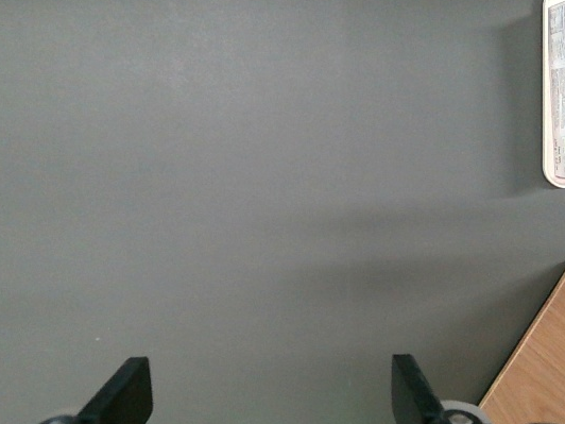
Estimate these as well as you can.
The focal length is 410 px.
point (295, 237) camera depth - 573 mm
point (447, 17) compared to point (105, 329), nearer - Point (447, 17)
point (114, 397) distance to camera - 120 mm
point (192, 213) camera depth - 569 mm
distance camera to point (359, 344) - 607 mm
